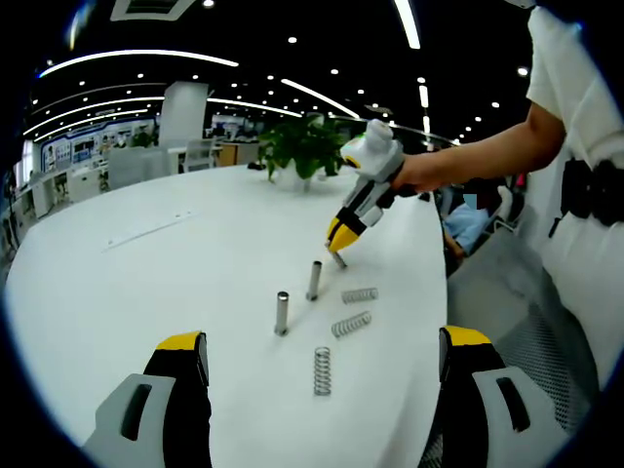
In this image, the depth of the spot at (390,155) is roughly 264 millimetres.
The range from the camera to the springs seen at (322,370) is 182 millimetres.
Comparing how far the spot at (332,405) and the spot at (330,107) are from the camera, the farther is the spot at (330,107).
